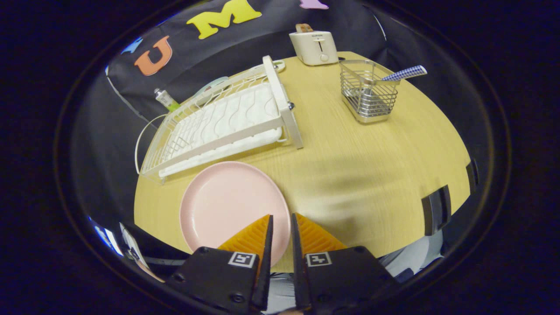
In camera coordinates, point column 271, row 145 has a depth of 24 cm.
The distance of point column 327, row 245 from point column 338, row 135 is about 19 cm.
The distance between the camera and point column 338, row 135 comes out to 22 cm.
The distance between the camera and point column 274, row 167 comes out to 22 cm.
From the look of it, point column 303, row 87 is 33 cm from the camera.
